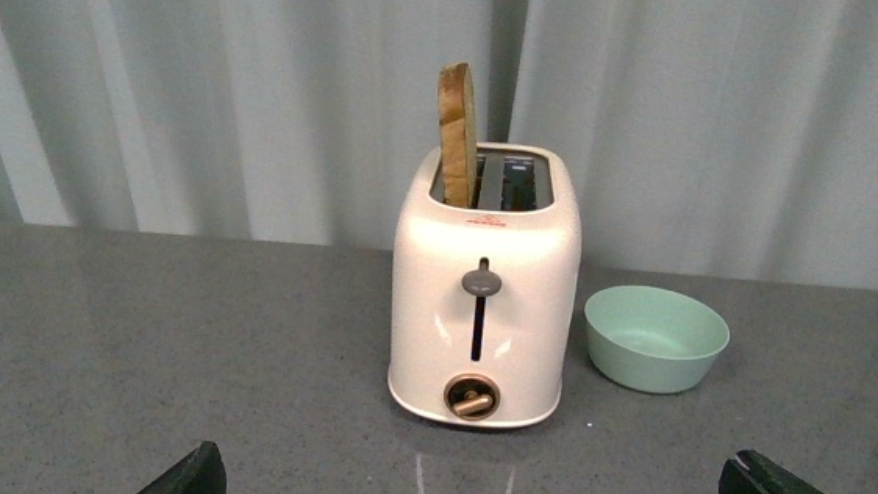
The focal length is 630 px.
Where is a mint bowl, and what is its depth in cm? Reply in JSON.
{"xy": [656, 340], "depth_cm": 58.9}
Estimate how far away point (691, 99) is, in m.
0.634
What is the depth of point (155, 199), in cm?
78.0
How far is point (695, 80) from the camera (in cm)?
62.3
